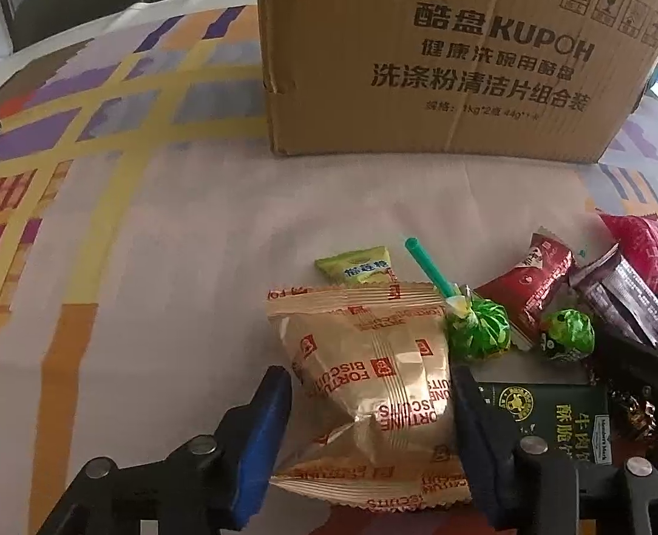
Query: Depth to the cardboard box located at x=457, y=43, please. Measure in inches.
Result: Close to 5.8 inches.
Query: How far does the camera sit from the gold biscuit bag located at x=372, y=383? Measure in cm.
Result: Somewhere near 10.0 centimeters.
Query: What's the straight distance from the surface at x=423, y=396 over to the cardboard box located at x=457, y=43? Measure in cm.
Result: approx 15.5 centimeters
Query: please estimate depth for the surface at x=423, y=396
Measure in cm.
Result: Depth: 9.8 centimeters.
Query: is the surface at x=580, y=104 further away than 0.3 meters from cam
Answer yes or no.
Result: No
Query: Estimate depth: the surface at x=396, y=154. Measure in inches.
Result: 8.2 inches or so.
